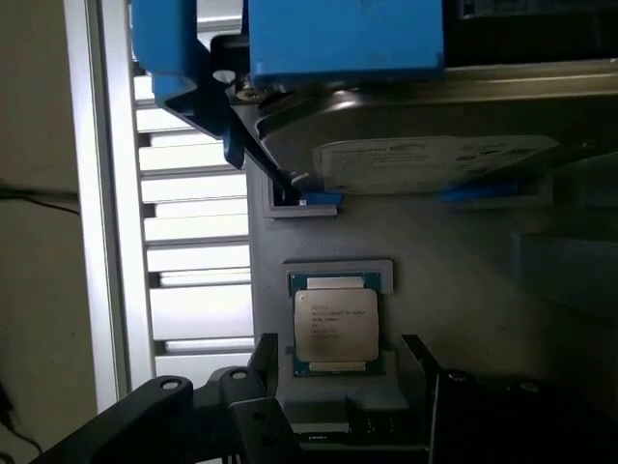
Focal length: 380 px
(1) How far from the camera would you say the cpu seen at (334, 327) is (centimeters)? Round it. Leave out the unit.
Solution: 19
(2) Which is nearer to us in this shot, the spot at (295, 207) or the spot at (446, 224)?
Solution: spot at (295, 207)
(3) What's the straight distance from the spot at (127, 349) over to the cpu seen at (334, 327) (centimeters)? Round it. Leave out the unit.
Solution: 12
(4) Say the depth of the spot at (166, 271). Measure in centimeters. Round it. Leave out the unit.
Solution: 22
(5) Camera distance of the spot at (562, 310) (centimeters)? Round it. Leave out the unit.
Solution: 20
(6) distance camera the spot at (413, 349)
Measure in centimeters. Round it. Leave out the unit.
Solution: 13
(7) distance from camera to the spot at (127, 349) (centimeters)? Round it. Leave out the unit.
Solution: 22
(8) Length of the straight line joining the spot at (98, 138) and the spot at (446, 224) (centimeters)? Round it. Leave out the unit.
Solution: 20
